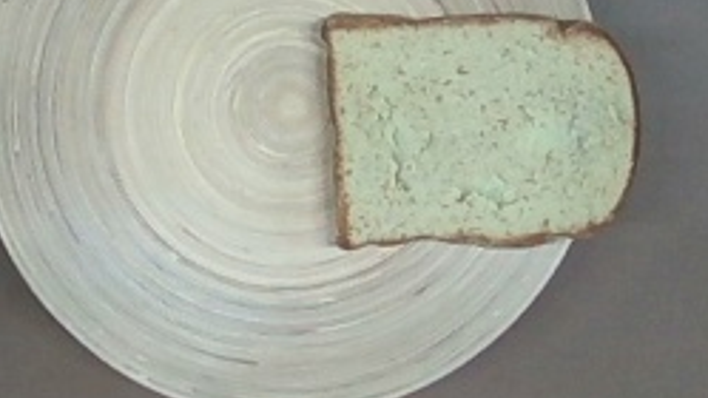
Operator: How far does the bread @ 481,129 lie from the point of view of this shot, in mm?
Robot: 519 mm.
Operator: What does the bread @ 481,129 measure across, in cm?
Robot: 13.9 cm.
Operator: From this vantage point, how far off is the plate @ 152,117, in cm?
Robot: 55.5 cm.
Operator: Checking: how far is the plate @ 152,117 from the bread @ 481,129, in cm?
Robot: 16.2 cm.
